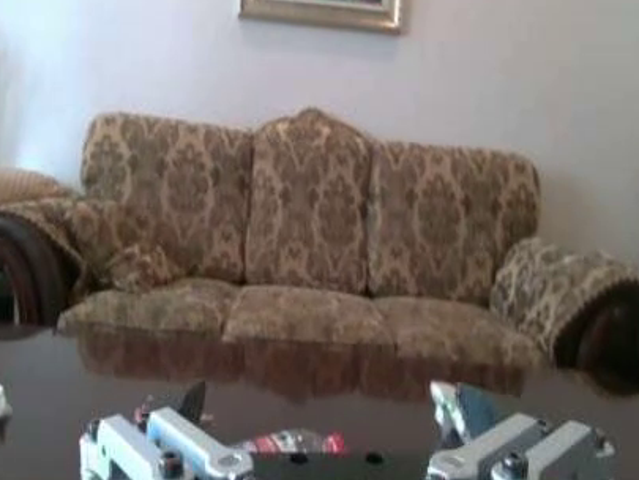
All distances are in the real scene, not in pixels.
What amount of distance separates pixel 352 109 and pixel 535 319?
1181 mm

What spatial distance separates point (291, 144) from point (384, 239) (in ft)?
1.744

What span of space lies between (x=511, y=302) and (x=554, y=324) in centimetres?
33.8

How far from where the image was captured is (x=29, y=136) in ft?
8.328

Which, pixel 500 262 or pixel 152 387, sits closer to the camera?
pixel 152 387

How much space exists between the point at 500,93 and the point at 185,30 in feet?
5.283

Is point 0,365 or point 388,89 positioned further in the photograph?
point 388,89

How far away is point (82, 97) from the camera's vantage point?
2534 mm

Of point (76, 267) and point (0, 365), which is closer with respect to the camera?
point (0, 365)

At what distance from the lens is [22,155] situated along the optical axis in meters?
2.544

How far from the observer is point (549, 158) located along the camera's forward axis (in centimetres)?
265.1

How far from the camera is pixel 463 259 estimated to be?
229.6 centimetres

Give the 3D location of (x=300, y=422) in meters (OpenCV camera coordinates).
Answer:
(-0.034, 0.245, 0.930)

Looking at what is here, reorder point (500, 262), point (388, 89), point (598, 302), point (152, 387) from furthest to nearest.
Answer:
point (388, 89)
point (500, 262)
point (598, 302)
point (152, 387)

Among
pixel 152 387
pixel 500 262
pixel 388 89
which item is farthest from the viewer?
pixel 388 89

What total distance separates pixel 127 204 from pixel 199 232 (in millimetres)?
335

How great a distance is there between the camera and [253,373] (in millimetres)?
1124

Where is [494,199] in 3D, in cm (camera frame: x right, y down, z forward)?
(78.2, -13.7, 232.0)

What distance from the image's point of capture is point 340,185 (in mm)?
2334

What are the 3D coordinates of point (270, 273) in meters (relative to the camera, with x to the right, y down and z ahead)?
(-0.216, 0.109, 2.267)

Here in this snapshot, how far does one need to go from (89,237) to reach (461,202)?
1550 millimetres

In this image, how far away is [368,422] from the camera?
0.961m

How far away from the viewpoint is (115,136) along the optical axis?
2274mm
